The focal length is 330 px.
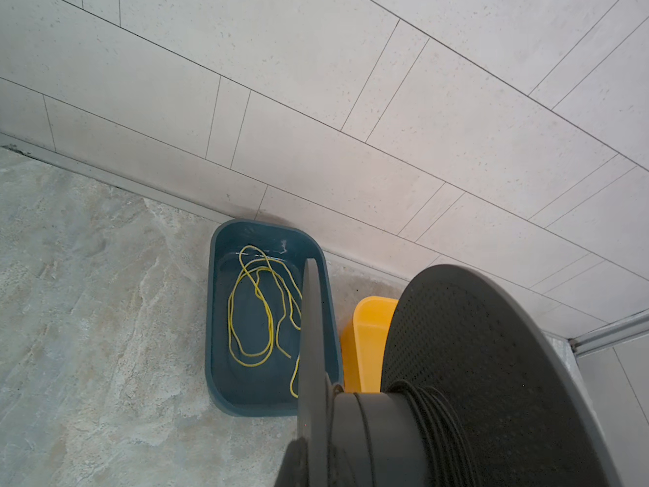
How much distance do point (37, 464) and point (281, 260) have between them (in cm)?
34.6

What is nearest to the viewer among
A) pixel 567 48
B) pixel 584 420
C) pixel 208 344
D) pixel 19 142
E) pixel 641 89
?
pixel 584 420

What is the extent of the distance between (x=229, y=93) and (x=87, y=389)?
356mm

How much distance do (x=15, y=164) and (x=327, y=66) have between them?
428 millimetres

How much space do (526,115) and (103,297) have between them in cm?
55.5

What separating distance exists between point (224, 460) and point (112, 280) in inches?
9.70

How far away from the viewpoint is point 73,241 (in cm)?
40.5

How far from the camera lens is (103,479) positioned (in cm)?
29.3

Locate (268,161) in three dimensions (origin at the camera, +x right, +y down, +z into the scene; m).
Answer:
(-0.084, -0.110, 0.486)

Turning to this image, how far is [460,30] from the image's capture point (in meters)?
0.361

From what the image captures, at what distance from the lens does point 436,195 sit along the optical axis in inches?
20.45

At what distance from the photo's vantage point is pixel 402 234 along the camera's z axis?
22.95 inches

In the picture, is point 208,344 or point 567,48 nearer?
point 208,344

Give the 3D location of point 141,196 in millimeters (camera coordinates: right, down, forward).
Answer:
(-276, -65, 484)

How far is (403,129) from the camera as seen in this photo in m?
0.442

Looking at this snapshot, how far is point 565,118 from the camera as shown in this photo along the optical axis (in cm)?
42.4

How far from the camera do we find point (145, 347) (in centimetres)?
37.3

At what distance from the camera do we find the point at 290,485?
0.069 metres

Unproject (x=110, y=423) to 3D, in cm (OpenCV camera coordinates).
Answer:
(-22.4, 17.5, 32.0)

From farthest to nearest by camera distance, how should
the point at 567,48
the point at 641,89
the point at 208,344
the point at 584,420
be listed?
the point at 641,89, the point at 567,48, the point at 208,344, the point at 584,420

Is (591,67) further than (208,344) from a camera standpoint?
Yes

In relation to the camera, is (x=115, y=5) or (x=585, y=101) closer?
(x=115, y=5)

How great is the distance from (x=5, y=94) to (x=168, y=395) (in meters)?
0.427
